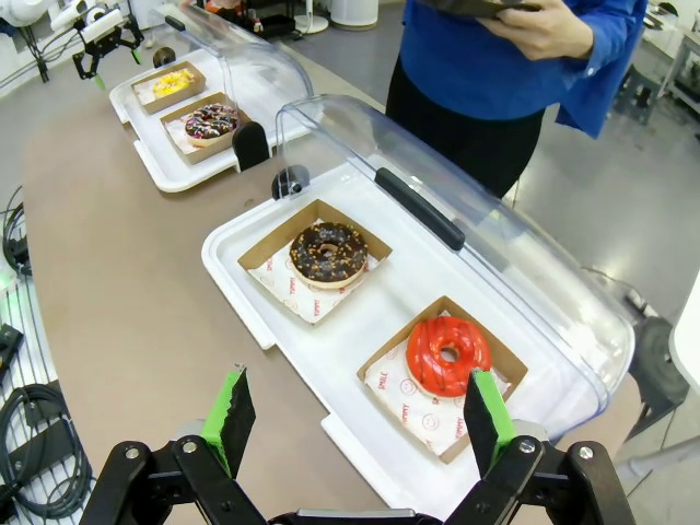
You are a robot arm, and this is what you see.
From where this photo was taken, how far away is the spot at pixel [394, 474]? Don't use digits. Thirty-six centimetres
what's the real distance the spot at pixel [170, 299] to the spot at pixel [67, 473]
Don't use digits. Thirty-five centimetres
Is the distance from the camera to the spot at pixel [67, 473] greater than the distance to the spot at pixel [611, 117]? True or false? False
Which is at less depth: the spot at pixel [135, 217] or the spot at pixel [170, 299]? The spot at pixel [170, 299]
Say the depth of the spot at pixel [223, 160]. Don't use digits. Fifty-seven centimetres
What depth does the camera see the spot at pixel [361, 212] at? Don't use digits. Fifty-five centimetres
